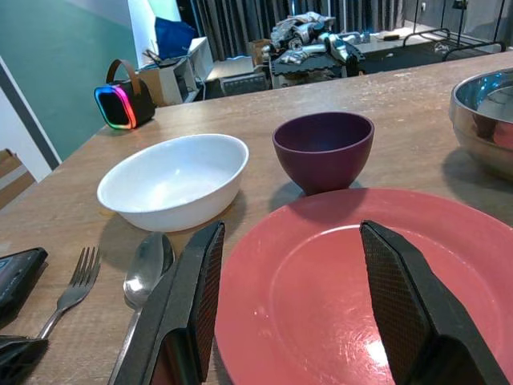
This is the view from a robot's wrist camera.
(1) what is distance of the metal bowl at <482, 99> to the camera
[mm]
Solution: 340 mm
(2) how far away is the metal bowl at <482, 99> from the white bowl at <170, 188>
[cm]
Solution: 35.0 cm
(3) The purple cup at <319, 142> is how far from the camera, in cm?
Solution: 35.9 cm
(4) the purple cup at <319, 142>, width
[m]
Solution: 0.084 m
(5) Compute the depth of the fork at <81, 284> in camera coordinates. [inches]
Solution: 10.8 in
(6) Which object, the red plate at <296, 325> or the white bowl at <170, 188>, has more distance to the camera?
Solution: the white bowl
